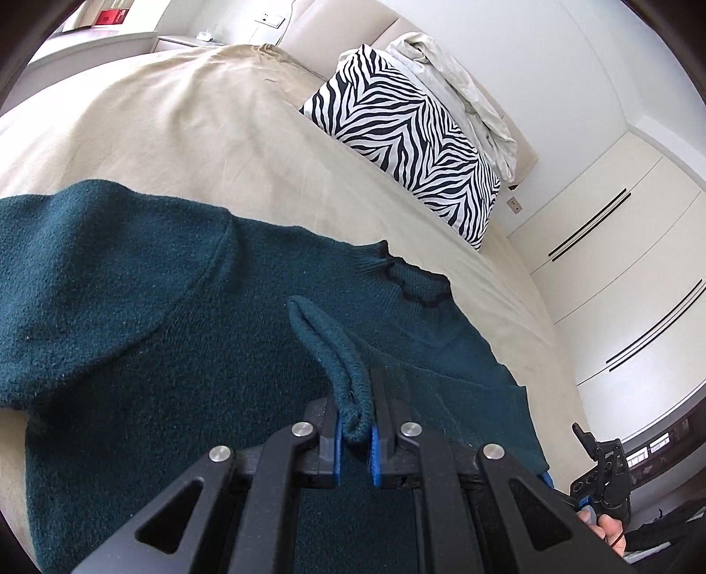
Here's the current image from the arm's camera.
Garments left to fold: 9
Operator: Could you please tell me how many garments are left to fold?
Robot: There are 9 garments left to fold.
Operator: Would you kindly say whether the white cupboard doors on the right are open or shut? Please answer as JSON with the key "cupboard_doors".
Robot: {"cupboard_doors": "shut"}
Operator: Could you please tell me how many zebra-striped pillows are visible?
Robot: One pillow
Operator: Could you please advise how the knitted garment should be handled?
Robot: Grip the fabric gently and lift it slowly so the knit doesn't stretch or snag.
Operator: Does the teal knit sweater @ (133, 309) lie farther from the camera than the beige bedsheet @ (185, 132)? (Y/N)
Robot: N
